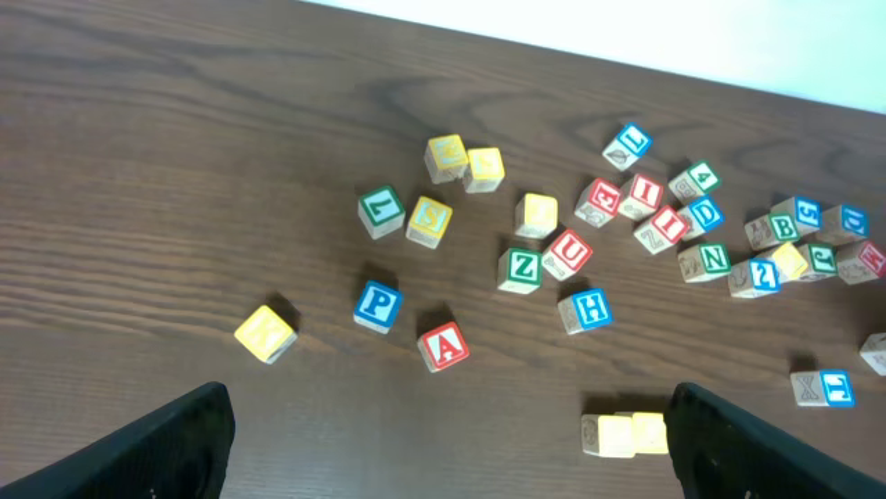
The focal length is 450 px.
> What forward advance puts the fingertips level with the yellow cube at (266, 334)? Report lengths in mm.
195 mm along the approach axis.
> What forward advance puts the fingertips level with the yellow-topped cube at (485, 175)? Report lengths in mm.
321 mm along the approach axis.
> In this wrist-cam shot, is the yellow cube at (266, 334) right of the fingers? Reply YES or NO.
NO
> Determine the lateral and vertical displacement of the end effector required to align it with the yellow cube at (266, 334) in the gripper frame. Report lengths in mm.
The sideways and vertical offset from the gripper's axis to the yellow cube at (266, 334) is 131 mm left and 127 mm down.
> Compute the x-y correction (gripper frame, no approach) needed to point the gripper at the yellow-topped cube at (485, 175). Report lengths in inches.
It's 1.4 in right and 1.8 in down in the gripper's frame.
